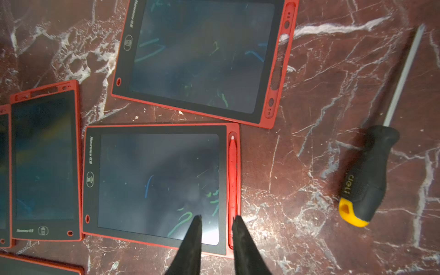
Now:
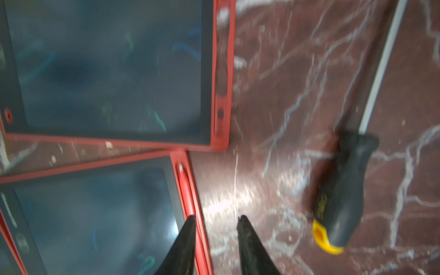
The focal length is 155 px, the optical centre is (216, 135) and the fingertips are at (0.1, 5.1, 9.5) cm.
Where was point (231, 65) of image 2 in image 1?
[285, 69]
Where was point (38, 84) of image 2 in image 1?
[146, 64]
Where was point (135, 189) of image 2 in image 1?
[193, 149]
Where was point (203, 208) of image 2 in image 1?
[243, 175]
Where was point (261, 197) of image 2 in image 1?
[294, 175]
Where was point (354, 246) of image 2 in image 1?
[377, 240]
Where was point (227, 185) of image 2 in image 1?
[267, 160]
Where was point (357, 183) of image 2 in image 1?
[382, 164]
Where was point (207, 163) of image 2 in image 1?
[253, 139]
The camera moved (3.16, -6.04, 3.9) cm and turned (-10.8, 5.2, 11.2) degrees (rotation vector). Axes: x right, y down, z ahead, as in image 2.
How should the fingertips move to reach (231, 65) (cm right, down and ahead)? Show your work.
In image 1: (285, 69)
Lens distortion: small
Corrected for the turn = (285, 69) rotated by (10.8, -5.2, -11.2) degrees = (258, 22)
Disparity in y = 22 - 65 = -43 px
Pixels from centre = 22 - 135 = -113 px
Depth = (focal length * move down - pixels from centre * move ahead) / disparity = (155 * (-6.04) - (-113) * 3.9) / (-43) = (-936.2 - (-440.7)) / (-43) = -495.5 / (-43) = 11.5 cm
Right of the camera ~ 1.1 cm
Down from the camera ~ -4.8 cm
From the fingertips = (right, down, depth) - fingertips = (1.1, -4.8, 11.5) - (0.1, 5.1, 9.5) = (1.0, -9.9, 2.0) cm
Between the fingers? no
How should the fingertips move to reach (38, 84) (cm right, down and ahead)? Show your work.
In image 1: (146, 64)
Lens distortion: small
Corrected for the turn = (146, 64) rotated by (10.8, -5.2, -11.2) degrees = (101, 40)
Disparity in x = 101 - 38 = 63 px
Pixels from centre = 101 - 216 = -115 px
Depth = (focal length * move right - pixels from centre * move ahead) / disparity = (155 * 3.16 - (-115) * 3.9) / 63 = (489.8 - (-448.5)) / 63 = 938.3 / 63 = 14.9 cm
Right of the camera ~ -17.2 cm
Down from the camera ~ -4.5 cm
From the fingertips = (right, down, depth) - fingertips = (-17.2, -4.5, 14.9) - (0.1, 5.1, 9.5) = (-17.3, -9.6, 5.4) cm
Between the fingers? no
